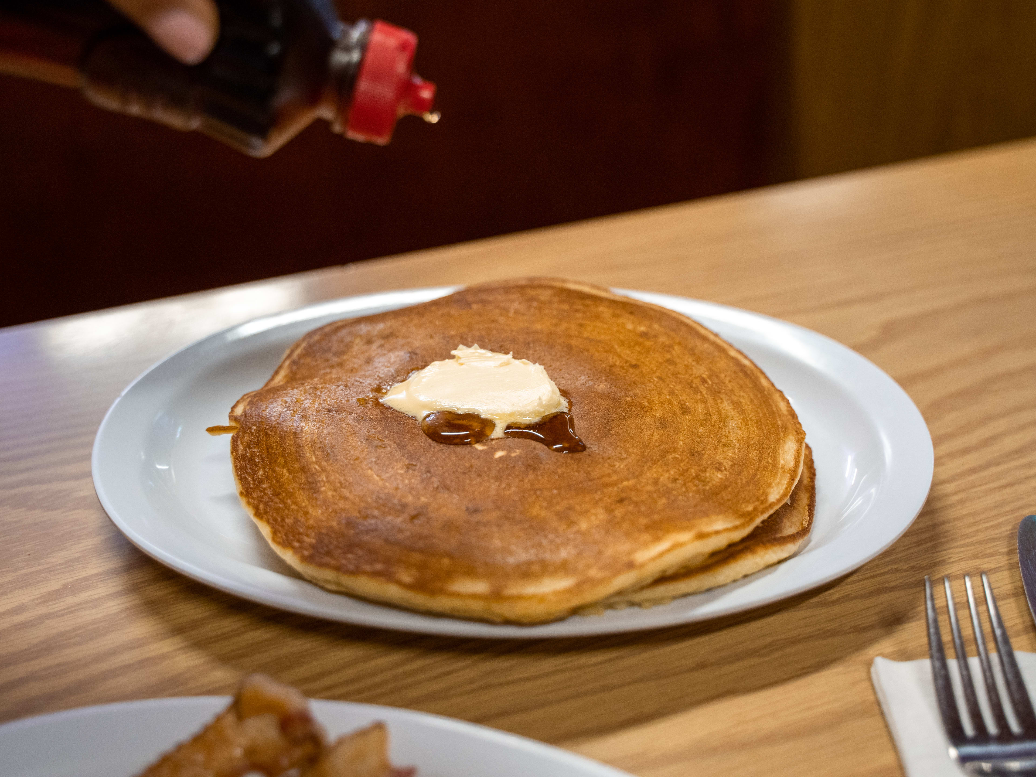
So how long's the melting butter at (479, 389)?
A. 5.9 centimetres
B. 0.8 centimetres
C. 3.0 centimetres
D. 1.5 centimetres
A. 5.9 centimetres
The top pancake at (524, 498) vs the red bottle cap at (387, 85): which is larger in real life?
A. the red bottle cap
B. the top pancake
B. the top pancake
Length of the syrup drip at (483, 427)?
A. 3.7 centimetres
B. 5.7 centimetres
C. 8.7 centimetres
B. 5.7 centimetres
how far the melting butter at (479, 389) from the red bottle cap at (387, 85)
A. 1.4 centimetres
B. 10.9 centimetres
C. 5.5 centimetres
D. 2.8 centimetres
B. 10.9 centimetres
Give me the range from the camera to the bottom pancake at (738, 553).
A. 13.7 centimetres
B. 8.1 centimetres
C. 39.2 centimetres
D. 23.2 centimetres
C. 39.2 centimetres
